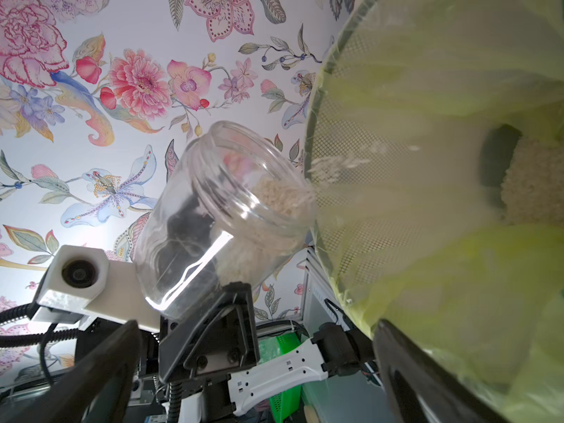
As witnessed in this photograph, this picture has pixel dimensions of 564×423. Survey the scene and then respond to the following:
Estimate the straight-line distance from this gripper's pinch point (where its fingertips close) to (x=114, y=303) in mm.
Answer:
124

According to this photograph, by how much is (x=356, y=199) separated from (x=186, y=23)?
512mm

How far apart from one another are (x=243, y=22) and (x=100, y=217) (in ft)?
1.820

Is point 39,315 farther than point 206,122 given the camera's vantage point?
No

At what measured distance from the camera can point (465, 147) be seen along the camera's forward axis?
30.4 cm

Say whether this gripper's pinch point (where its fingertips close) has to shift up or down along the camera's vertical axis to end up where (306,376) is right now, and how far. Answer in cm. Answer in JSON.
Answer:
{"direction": "down", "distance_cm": 25.2}

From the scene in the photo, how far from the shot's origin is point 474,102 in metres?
0.245

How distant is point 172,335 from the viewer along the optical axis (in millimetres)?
136

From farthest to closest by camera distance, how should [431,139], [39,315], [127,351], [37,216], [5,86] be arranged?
1. [37,216]
2. [5,86]
3. [431,139]
4. [39,315]
5. [127,351]

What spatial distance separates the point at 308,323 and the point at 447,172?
2.303ft

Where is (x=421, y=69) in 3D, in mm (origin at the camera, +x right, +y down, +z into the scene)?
(114, -111, 206)

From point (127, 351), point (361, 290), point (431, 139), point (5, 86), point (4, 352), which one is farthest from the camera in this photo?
point (4, 352)

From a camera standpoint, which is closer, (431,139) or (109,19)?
(431,139)

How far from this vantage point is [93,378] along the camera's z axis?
6.6 cm

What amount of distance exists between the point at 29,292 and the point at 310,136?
0.773 metres

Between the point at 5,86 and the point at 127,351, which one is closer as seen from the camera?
the point at 127,351

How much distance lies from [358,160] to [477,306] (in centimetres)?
14.9

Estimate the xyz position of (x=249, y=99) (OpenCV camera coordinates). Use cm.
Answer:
(-8.6, -26.8, 58.9)

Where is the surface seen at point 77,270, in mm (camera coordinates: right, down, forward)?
(-136, 36, 144)

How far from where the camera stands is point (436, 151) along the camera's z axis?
288 millimetres

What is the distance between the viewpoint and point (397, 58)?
7.76 inches

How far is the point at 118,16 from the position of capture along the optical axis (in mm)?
426

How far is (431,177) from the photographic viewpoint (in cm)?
29.0

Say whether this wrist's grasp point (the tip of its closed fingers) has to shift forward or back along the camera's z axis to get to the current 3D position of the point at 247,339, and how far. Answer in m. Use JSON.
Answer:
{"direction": "forward", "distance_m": 0.050}

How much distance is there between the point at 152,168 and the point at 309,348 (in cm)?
52.4

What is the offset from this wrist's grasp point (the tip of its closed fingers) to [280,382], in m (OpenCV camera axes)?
(0.004, 0.260, 0.375)

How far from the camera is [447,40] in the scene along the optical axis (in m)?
0.181
